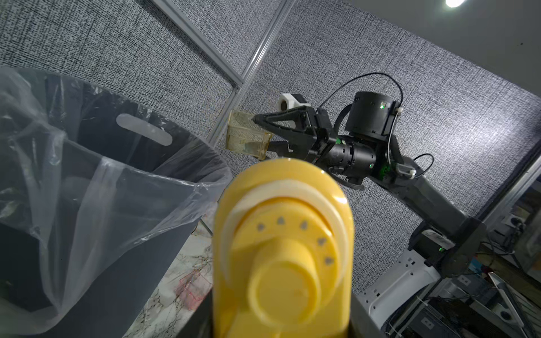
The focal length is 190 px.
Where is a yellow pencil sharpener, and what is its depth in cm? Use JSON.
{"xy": [282, 240], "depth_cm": 5.7}
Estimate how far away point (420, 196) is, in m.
0.339
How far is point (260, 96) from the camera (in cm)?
80.5
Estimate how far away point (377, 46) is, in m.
0.687
